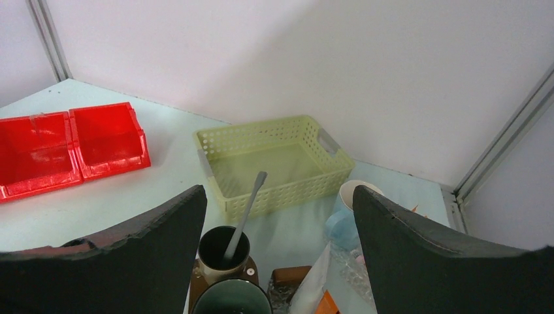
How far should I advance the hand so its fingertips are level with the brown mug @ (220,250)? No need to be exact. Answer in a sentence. Projected onto the approach axis, the distance from the fingertips to the brown mug @ (220,250) comes to 7 cm.
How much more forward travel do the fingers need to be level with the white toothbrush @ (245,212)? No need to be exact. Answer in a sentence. The along-axis distance from the fingertips to the white toothbrush @ (245,212) works out to 10 cm.
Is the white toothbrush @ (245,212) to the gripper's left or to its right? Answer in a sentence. Relative to my fingers, the white toothbrush @ (245,212) is on my left.
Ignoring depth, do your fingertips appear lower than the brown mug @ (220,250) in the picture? No.
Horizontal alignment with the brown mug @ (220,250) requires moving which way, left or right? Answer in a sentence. The side of the gripper that the brown mug @ (220,250) is on is the left.
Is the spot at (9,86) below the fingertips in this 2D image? No.
